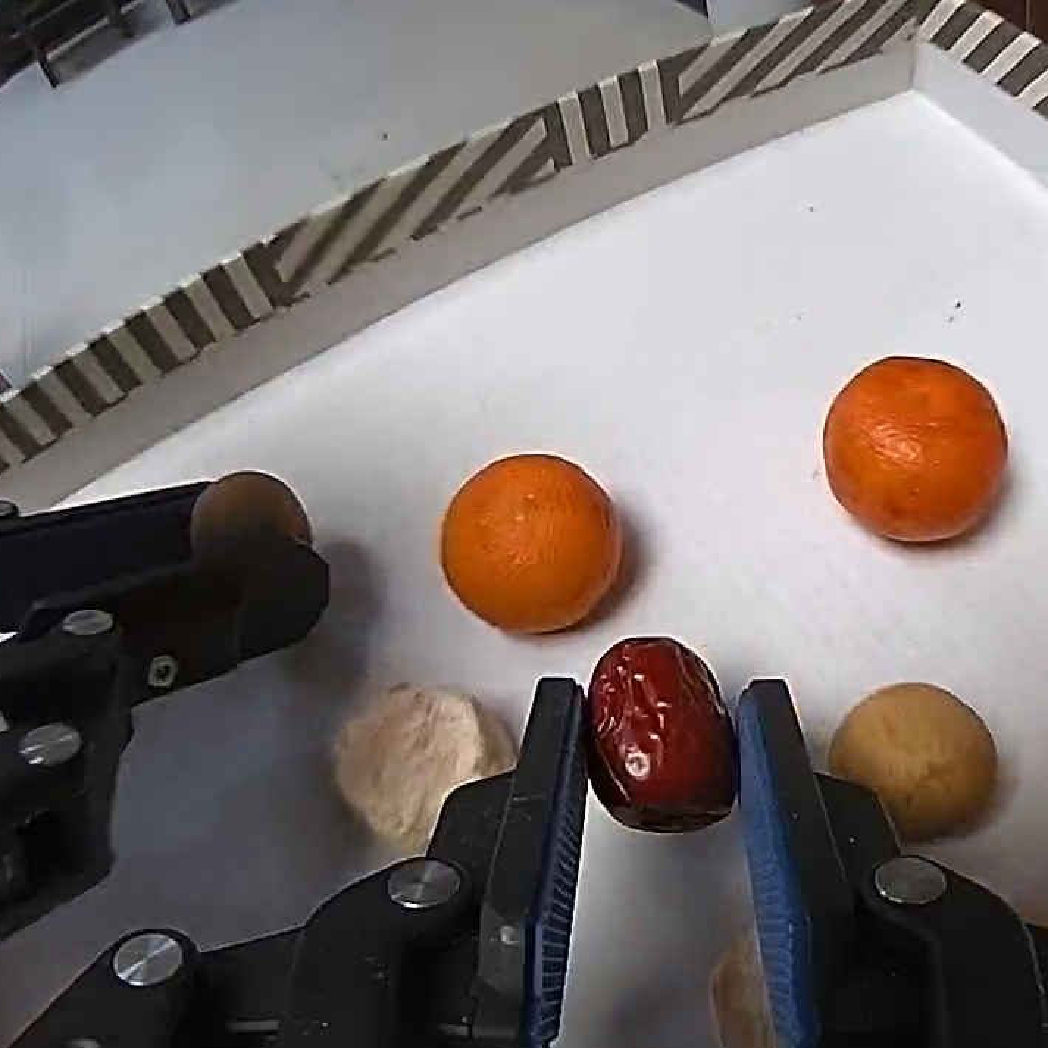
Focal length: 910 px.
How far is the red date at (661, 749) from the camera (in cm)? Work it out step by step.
True size ≈ 2.6 cm
Endpoints: (661, 638), (661, 831)
Size in pixels = 831 - 638 = 193 px
Distance from the camera = focal length · true size / size in pixels = 910 · 2.6 / 193 = 12.3 cm
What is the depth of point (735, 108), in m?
0.209
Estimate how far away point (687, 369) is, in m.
0.186
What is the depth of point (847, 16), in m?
0.202
